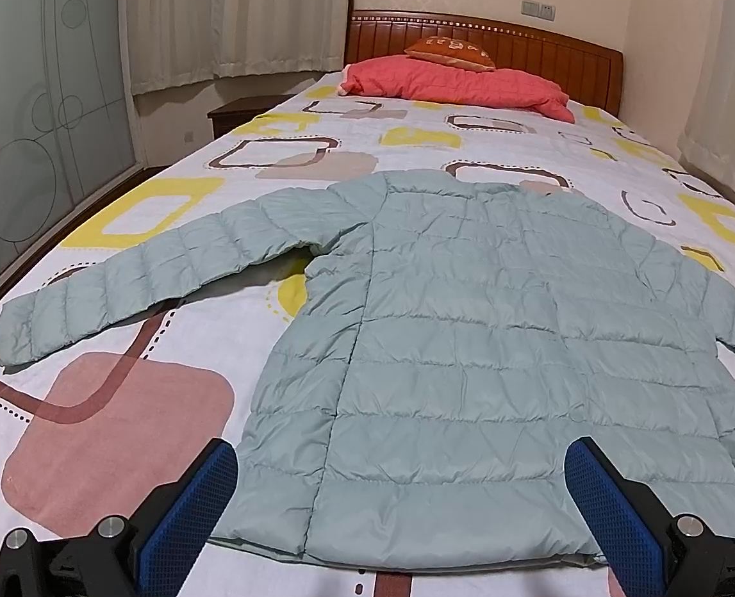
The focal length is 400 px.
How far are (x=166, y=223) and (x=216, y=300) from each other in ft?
0.731

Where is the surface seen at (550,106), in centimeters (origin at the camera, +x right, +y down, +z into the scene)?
(66.4, -74.2, 125.0)

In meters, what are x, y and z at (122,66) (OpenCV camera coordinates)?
(-1.563, -1.486, 1.819)

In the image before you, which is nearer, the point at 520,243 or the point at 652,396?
the point at 652,396

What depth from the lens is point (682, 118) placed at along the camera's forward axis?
3.325 feet

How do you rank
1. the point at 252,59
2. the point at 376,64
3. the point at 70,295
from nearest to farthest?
the point at 70,295
the point at 376,64
the point at 252,59

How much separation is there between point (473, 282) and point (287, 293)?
0.181 metres

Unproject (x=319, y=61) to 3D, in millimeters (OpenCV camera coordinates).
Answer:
(-264, -1201, 1737)

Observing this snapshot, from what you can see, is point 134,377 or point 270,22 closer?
point 134,377

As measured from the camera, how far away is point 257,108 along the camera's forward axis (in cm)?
166.9

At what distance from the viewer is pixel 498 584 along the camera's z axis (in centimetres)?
16.8

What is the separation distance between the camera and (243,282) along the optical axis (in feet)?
1.314

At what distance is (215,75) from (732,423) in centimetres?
238.6

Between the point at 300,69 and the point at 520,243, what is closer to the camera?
the point at 520,243

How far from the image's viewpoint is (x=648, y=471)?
0.195 m

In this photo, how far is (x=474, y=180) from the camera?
25.75 inches

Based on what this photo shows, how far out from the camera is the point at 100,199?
1977 millimetres

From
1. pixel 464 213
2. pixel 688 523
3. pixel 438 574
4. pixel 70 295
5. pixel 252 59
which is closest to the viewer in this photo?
pixel 688 523

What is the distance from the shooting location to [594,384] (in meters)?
0.268

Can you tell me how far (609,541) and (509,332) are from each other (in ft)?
0.851

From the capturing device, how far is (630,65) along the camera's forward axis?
1.400m

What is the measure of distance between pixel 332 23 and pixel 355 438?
1947 mm

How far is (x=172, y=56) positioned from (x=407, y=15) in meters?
1.329
